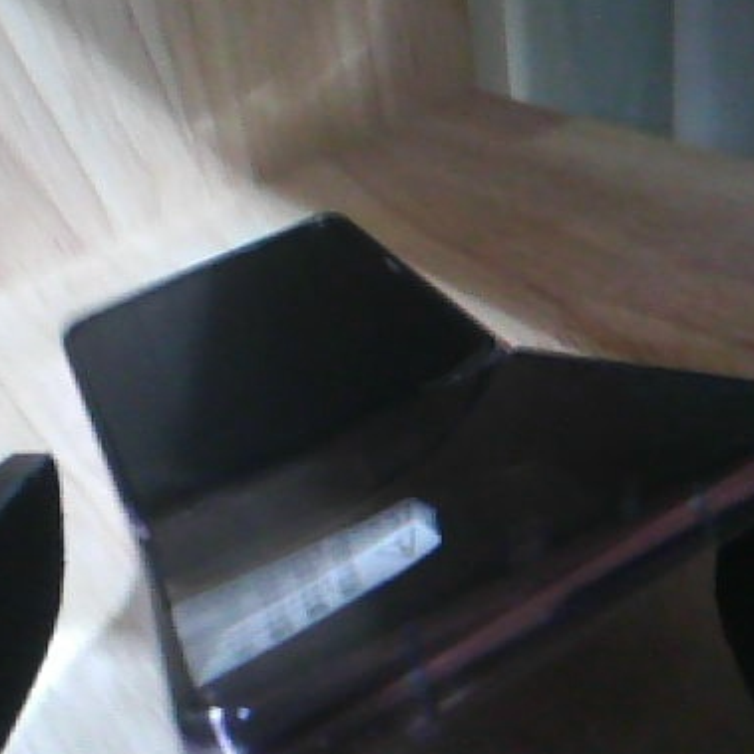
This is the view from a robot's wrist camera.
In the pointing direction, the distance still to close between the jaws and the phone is 0.8 cm.
